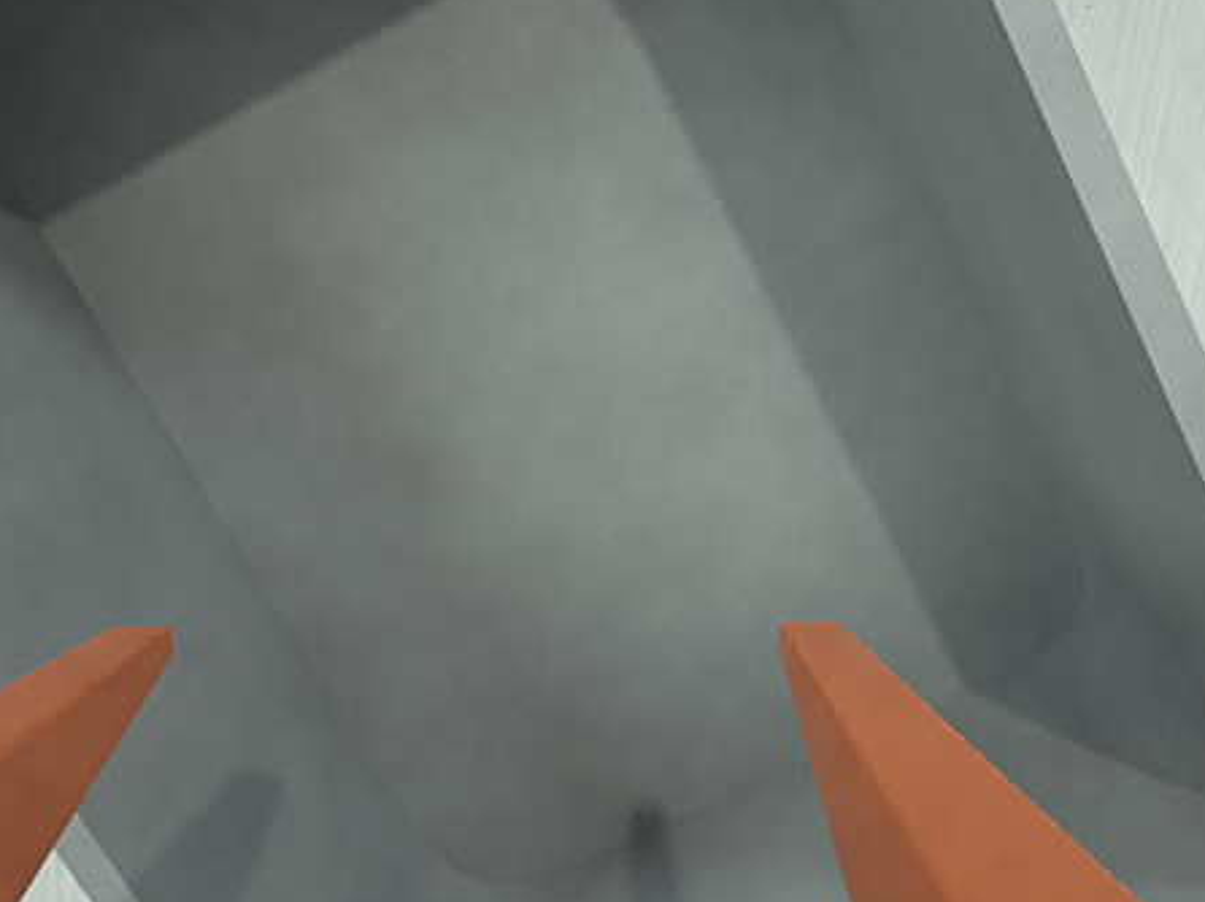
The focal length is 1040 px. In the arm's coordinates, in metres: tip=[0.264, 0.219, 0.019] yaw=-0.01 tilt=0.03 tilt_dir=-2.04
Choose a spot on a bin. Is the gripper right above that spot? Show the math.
Bin: at (511, 306)
Where the gripper would land: (539, 381)
Offset right in the picture: about -0.005 m
Offset up in the picture: about 0.017 m
Picture right, in the arm's axes = (cos(yaw), sin(yaw)) = (cos(-0.01), sin(-0.01)) = (1.000, -0.010)
Picture up, in the arm's axes = (-sin(yaw), cos(yaw)) = (0.010, 1.000)
Move = offset right * picture right + offset up * picture up = -0.005 * (1.000, -0.010) + 0.017 * (0.010, 1.000) = (-0.005, 0.017) m
Target = tip + move = (0.264, 0.219) + (-0.005, 0.017) = (0.259, 0.236) m
Distance to move = sqrt((-0.005)^2 + 0.017^2) = 0.018 m
Lined up (within 0.02 m)? 0.018 < 0.02, so yes
